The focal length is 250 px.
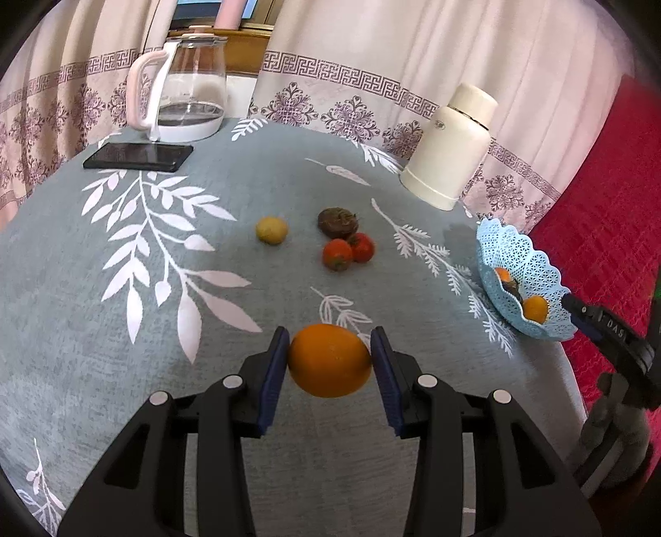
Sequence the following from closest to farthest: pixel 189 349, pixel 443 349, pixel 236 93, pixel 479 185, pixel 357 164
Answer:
1. pixel 189 349
2. pixel 443 349
3. pixel 357 164
4. pixel 236 93
5. pixel 479 185

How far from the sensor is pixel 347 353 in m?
0.103

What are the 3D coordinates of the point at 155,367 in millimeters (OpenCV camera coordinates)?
(-103, 58, 118)

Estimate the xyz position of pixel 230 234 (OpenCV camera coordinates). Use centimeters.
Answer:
(-8.8, -3.2, 21.8)

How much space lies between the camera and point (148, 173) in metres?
0.243

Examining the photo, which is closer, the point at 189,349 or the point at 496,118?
the point at 189,349

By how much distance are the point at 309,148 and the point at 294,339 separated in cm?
39.7

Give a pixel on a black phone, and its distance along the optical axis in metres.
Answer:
[139, 157], 0.247 metres

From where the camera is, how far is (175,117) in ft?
1.012

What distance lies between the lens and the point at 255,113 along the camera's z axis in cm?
47.6

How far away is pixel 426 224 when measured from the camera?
355mm

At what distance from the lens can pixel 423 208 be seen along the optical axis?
15.87 inches

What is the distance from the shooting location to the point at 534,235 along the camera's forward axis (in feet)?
2.977

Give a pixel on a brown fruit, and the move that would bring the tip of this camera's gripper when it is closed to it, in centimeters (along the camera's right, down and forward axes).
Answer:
[338, 222], offset (1.1, -8.3, 12.4)

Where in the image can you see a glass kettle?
(182,87)

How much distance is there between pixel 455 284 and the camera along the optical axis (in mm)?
275

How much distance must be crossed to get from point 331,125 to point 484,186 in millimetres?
566

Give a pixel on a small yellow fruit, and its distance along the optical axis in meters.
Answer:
[272,230], 0.217 meters

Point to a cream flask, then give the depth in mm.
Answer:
(455, 145), 361 mm

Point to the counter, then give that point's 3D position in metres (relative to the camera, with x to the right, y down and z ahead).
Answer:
(248,186), at (-0.095, -0.100, 0.281)

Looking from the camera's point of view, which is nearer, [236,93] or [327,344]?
[327,344]

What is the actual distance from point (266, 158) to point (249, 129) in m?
0.140

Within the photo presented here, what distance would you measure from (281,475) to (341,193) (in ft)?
1.037
